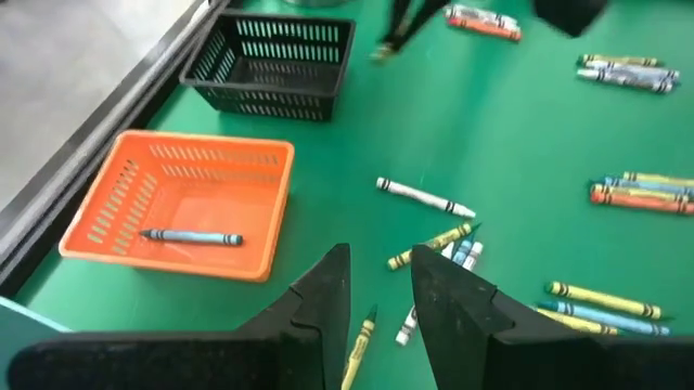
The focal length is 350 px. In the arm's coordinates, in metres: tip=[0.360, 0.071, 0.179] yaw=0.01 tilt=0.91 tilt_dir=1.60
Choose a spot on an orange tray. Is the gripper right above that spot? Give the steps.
Orange tray: pixel (178, 206)
Going straight down, the gripper lands at: (371, 352)
Offset right in the picture: about -0.175 m
Offset up in the picture: about 0.126 m
Picture right, in the arm's axes = (cos(yaw), sin(yaw)) = (cos(0.01), sin(0.01)) = (1.000, 0.010)
Picture up, in the arm's axes = (-sin(yaw), cos(yaw)) = (-0.010, 1.000)
Move = offset right * picture right + offset up * picture up = -0.175 * (1.000, 0.010) + 0.126 * (-0.010, 1.000) = (-0.176, 0.124) m
Goal = tip + move = (0.360, 0.071) + (-0.176, 0.124) = (0.184, 0.195) m
Length of the move = sqrt((-0.176)^2 + 0.124^2) = 0.215 m
Lined up (within 0.02 m)? 0.215 >= 0.02, so no
